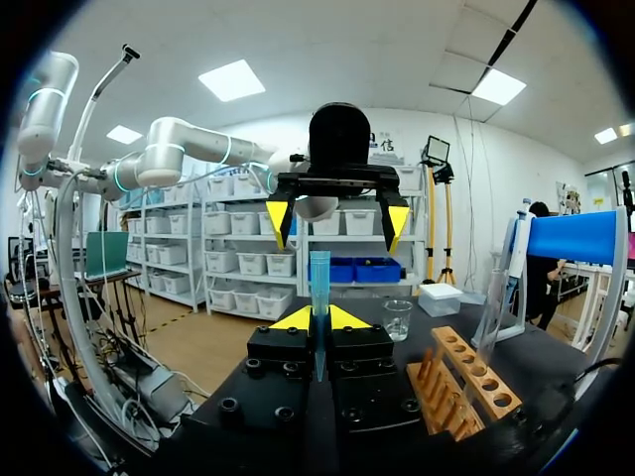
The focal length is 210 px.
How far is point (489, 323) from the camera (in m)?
0.148
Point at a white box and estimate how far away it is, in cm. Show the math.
Pixel: (360, 220)
Edge pixels: (346, 222), (373, 222)
Apparent span = 373 − 346 = 27 px
Real span ≈ 24.5 cm
Depth = focal length × real span / apparent span = 210 × 24.5 / 27 = 190.6 cm
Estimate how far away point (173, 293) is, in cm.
228.2
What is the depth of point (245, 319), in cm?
208.5
